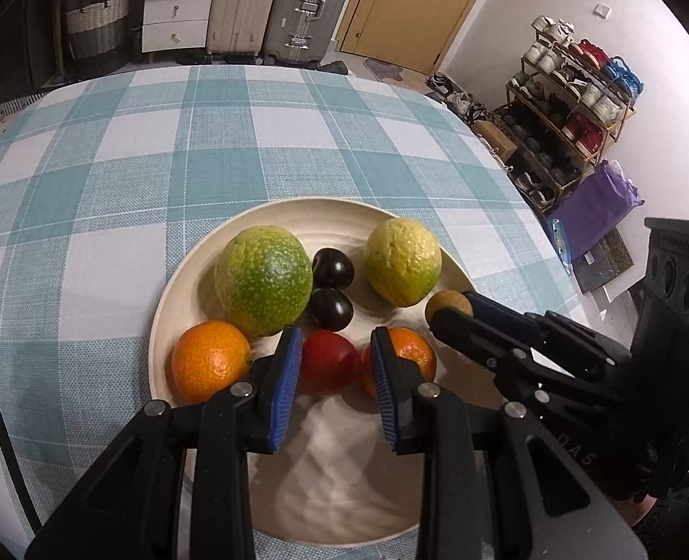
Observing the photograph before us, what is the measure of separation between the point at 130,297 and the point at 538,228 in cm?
47.6

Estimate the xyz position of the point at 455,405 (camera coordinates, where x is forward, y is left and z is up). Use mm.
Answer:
(71, -31, -35)

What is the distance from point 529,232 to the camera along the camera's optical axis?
33.6 cm

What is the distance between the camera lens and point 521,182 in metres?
1.444

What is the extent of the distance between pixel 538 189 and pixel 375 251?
1734mm

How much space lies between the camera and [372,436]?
0.503 ft

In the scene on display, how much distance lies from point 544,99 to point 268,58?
65.42 inches

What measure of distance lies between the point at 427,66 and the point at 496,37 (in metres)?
0.714

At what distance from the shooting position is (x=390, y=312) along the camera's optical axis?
19.8cm

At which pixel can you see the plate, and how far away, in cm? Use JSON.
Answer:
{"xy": [175, 293], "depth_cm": 13.3}

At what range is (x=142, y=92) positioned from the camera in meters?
0.231

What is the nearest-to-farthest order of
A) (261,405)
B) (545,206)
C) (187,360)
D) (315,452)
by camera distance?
(261,405)
(187,360)
(315,452)
(545,206)

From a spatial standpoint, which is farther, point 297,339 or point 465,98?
point 465,98

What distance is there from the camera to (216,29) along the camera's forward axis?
938 mm

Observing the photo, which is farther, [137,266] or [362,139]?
[362,139]

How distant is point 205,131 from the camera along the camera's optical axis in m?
0.229

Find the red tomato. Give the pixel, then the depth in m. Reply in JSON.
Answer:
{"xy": [328, 362], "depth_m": 0.139}

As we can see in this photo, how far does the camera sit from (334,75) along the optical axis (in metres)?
0.376

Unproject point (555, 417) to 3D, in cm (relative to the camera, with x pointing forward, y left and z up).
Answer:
(9.2, -9.2, -6.2)
